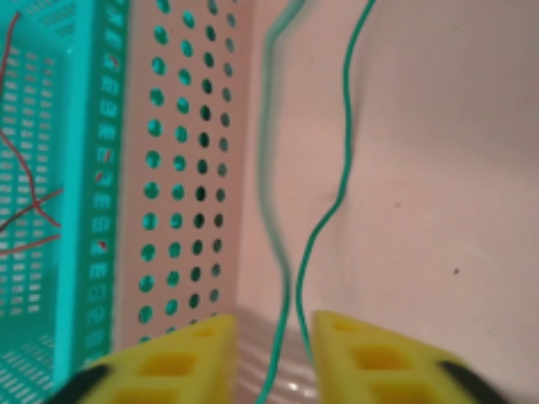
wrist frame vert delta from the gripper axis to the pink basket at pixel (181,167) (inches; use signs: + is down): -0.6
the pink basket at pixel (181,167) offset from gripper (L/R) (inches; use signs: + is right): -1.9
